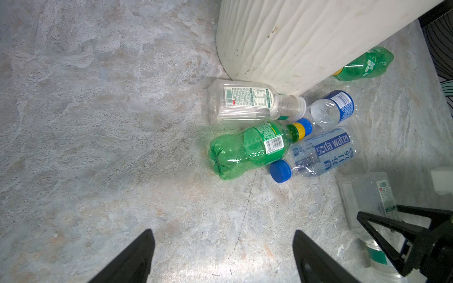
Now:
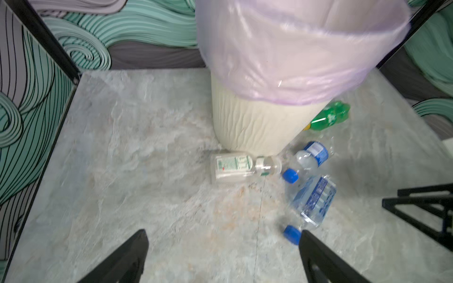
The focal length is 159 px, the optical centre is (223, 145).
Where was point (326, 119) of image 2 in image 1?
[364, 65]
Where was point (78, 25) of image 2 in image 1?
out of view
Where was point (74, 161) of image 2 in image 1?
out of view
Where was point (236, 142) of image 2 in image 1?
[251, 62]
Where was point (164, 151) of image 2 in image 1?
[137, 53]
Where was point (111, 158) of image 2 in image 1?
[45, 40]
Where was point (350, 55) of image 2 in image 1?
out of view
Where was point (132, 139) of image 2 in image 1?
[83, 19]
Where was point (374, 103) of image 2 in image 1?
[408, 68]
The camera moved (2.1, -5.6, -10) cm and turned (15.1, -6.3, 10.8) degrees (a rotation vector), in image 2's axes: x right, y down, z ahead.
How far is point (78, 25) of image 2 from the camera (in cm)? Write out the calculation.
Same point in image 1: out of view, so can't triangulate
Depth by eye ≈ 43.7 cm
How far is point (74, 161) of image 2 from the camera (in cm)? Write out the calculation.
Same point in image 1: out of view, so can't triangulate
Depth by eye ≈ 37.4 cm
